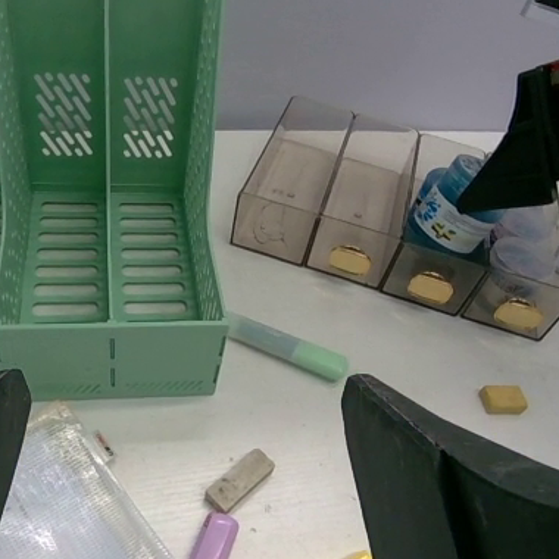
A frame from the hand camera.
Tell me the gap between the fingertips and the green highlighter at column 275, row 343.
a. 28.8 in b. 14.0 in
b
